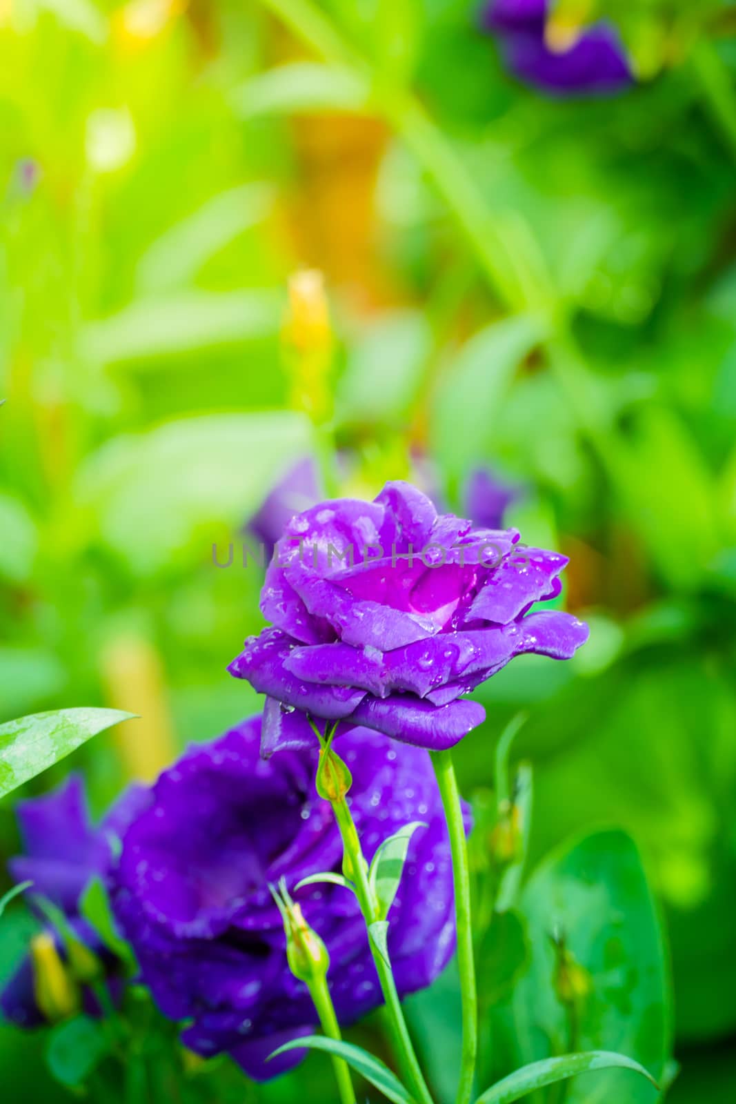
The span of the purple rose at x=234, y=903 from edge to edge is 0.065m.
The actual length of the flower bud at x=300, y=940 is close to 0.017m.
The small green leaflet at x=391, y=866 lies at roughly 0.271m from the camera.
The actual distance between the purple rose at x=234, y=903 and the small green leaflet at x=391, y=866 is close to 0.037m.
